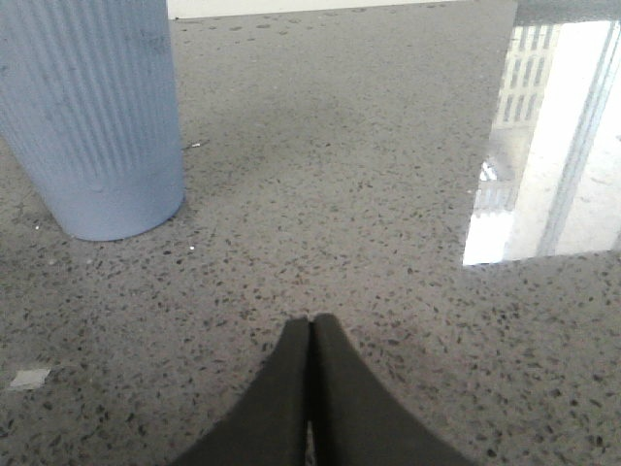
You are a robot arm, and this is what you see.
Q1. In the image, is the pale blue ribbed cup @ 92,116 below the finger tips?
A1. no

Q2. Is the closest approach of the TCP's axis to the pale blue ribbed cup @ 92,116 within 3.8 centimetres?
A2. no

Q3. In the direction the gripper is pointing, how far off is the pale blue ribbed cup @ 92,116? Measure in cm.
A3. 6.9 centimetres

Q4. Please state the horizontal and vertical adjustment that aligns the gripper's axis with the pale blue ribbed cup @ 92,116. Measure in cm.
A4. left by 7.6 centimetres, up by 4.7 centimetres

